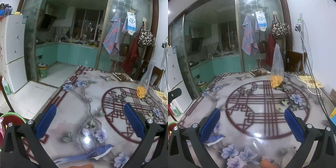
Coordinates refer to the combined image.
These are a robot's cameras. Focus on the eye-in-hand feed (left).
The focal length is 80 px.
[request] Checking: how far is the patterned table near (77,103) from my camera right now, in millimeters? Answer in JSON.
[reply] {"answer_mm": 366}
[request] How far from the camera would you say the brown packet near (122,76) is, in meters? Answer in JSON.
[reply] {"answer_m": 0.633}
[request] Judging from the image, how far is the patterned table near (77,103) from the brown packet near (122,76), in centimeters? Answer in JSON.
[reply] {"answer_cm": 45.9}
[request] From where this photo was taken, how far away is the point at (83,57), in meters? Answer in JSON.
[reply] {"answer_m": 2.609}
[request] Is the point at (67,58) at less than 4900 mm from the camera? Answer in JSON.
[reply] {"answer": true}
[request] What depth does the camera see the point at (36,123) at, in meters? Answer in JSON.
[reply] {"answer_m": 0.068}
